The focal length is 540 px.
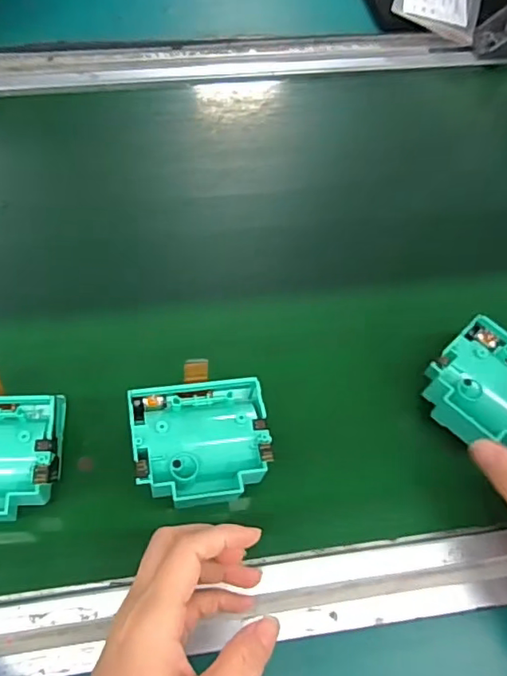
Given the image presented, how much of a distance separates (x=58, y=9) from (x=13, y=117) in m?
0.160

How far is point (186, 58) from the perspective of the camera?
0.511 meters

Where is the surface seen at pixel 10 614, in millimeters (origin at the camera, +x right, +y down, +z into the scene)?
(-129, 146, 257)

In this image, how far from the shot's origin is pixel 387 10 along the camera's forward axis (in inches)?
21.67

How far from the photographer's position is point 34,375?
0.799 metres

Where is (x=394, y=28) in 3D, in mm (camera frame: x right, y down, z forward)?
(123, -283, 559)

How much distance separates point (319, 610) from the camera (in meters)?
0.282

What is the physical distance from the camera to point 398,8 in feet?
1.818

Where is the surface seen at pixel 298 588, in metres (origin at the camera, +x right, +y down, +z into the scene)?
(0.020, 0.136, 0.282)

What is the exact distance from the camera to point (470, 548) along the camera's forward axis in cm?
31.4

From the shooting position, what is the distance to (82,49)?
50.1 cm

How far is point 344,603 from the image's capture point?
0.936ft

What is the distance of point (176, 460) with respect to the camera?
0.910 ft
